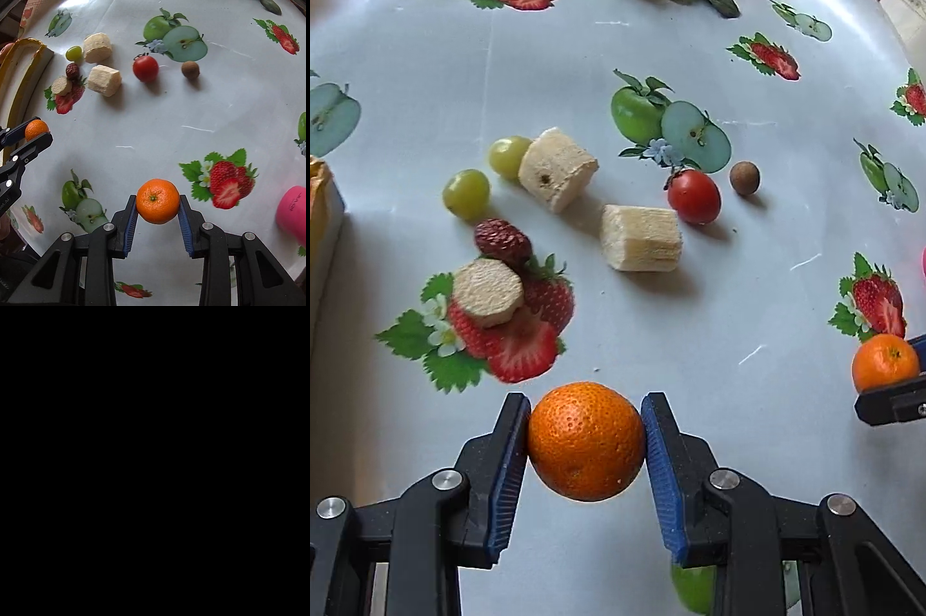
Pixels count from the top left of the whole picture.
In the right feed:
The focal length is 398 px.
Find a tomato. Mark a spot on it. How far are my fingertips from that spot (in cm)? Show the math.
Where the fingertips would meet: at (584, 405), depth ≈ 13.1 cm
Tomato: at (694, 196), depth ≈ 21.1 cm
Ahead = object depth - fingertip depth = 21.1 - 13.1 = 8.0 cm
Right of the fingertips ≈ 6.1 cm
Down from the fingertips ≈ -9.4 cm
Distance = √(ahead² + right² + down²) = √(8.0² + 6.1² + (-9.4)²) = 13.8 cm
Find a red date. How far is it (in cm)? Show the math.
Pixel: (501, 238)
Opposite edges: (474, 227), (532, 256)
Size in pixels = √((532 - 474)² + (256 - 227)²) = 65 px
Real size ≈ 3.1 cm
Distance from the camera = focal length · real size / size in pixels = 398 · 3.1 / 65 = 19.0 cm
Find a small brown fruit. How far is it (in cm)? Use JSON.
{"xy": [743, 179], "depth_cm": 23.5}
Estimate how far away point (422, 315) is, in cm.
17.7
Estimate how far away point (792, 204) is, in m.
0.252
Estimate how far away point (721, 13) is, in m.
0.320
